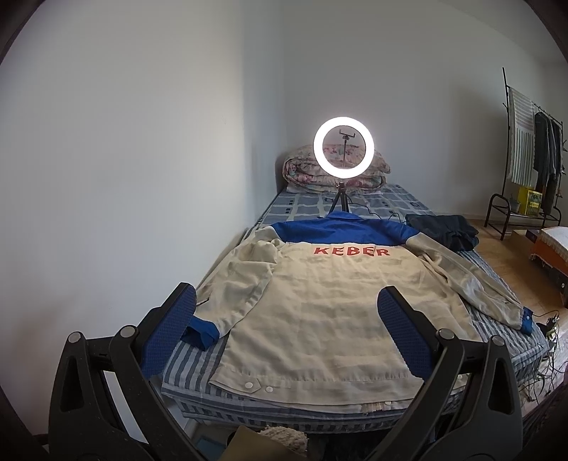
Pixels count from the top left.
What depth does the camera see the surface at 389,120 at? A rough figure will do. 1.69 m
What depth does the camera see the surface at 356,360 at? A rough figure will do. 0.34 m
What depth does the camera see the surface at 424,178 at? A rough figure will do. 1.85 m
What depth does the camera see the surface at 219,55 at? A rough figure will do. 0.52 m
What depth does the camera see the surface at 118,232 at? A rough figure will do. 0.28 m
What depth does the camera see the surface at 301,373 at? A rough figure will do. 0.33 m
